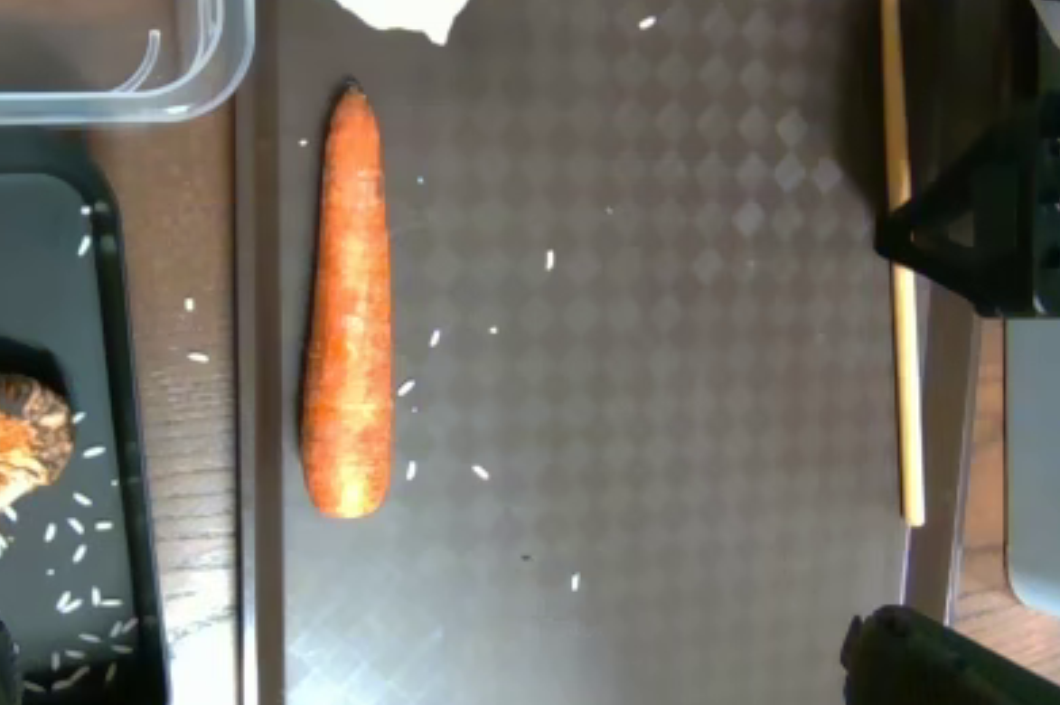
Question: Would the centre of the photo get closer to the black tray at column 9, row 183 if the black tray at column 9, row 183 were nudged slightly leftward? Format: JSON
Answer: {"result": "no"}

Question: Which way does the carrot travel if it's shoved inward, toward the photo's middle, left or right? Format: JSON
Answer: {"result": "right"}

